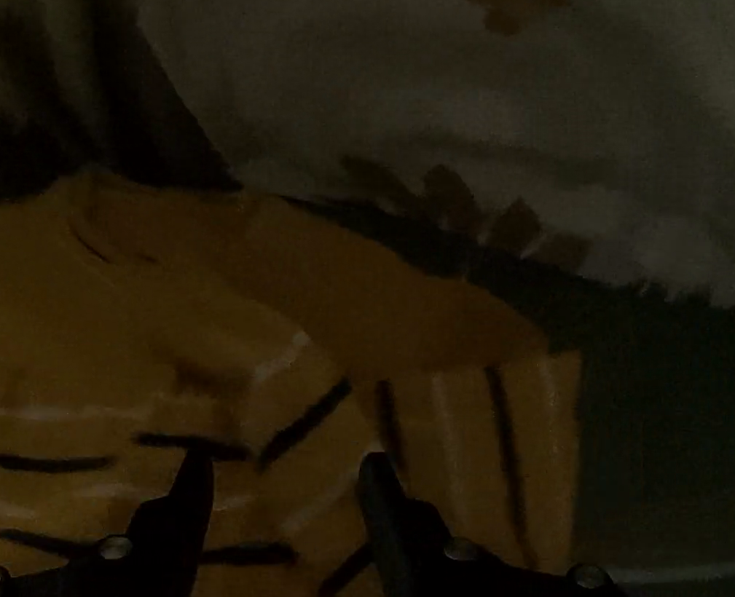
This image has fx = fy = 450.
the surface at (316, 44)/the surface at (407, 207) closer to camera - The surface at (316, 44)
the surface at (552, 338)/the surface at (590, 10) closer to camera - The surface at (590, 10)
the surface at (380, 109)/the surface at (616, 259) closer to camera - The surface at (380, 109)
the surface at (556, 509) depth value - 167 millimeters
